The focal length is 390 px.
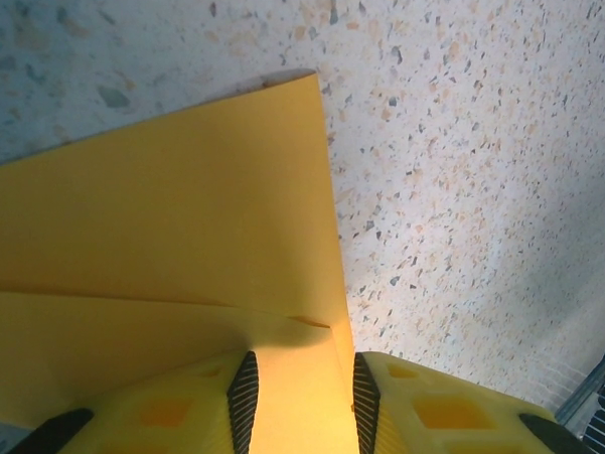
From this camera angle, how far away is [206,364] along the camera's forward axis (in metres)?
0.08

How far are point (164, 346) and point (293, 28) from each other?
65 mm

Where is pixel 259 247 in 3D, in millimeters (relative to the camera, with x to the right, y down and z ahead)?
(-9, 4, 82)

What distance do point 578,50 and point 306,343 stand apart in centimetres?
15.5

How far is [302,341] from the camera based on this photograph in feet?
0.33

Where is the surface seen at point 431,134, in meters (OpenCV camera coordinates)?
(0.036, -0.026, 0.110)

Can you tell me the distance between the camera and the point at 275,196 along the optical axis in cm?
8.0

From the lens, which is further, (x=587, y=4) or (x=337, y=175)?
(x=587, y=4)

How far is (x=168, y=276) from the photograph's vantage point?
72 millimetres

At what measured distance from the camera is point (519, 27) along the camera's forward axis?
12.1 centimetres

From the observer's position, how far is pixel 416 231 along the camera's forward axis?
121mm

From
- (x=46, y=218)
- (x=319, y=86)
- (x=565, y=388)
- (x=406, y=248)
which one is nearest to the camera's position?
(x=46, y=218)

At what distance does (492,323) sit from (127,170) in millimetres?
188

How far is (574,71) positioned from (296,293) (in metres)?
0.15

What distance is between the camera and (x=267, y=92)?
0.237 ft

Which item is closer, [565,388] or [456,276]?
[456,276]

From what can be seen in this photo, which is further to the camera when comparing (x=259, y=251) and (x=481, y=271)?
(x=481, y=271)

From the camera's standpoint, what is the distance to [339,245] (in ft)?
0.33

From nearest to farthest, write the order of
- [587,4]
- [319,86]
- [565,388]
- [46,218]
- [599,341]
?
[46,218], [319,86], [587,4], [565,388], [599,341]

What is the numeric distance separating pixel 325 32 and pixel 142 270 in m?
0.06

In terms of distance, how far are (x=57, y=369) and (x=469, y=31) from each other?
0.12 meters

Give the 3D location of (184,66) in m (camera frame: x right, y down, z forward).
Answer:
(-0.019, -0.026, 0.062)

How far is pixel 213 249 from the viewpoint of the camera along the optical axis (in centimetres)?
7.6
